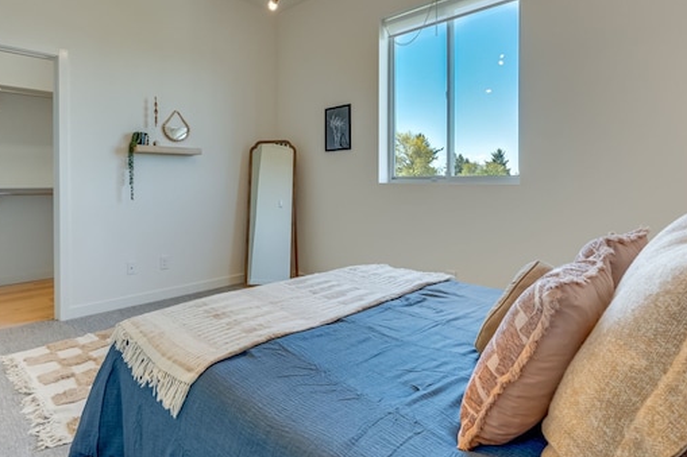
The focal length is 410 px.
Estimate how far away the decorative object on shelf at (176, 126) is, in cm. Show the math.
Opposite edges: (166, 118), (186, 139)
Physical size ≈ 27.1 cm
Apparent size = sqrt((186 - 166)^2 + (139 - 118)^2) = 29 px
Depth = focal length * physical size / apparent size = 410 * 27.1 / 29 = 383.1 cm
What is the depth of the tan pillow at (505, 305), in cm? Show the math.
Opposite edges: (544, 263), (474, 346)
Physical size ≈ 32.4 cm
Apparent size = sqrt((544 - 474)^2 + (346 - 263)^2) = 109 px
Depth = focal length * physical size / apparent size = 410 * 32.4 / 109 = 121.9 cm
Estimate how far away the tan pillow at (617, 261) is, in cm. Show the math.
Opposite edges: (649, 230), (612, 281)
Physical size ≈ 18.1 cm
Apparent size = sqrt((649 - 612)^2 + (281 - 230)^2) = 63 px
Depth = focal length * physical size / apparent size = 410 * 18.1 / 63 = 117.8 cm
